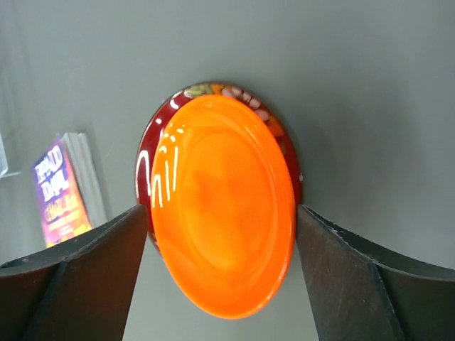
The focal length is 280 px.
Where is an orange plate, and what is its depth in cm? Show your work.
Position in the image: (224, 207)
Edges: (222, 96), (222, 317)
Size in the image = 317 - 96 = 221 px
Actual size: about 14.3 cm
Depth = focal length * actual size / size in the image = 280 * 14.3 / 221 = 18.1 cm
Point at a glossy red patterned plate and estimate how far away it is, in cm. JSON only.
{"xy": [145, 153], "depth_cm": 23.3}
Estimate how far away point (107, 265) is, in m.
0.097
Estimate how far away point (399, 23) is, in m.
0.156
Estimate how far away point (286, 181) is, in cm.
15.8
